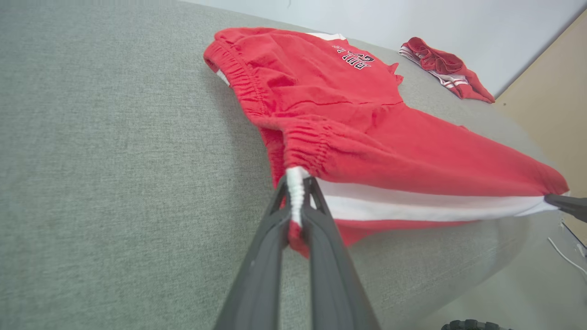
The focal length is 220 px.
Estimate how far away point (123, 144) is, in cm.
14.8
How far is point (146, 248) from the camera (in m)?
0.121
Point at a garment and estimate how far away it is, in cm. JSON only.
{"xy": [437, 61], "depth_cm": 45.6}
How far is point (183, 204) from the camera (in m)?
0.142
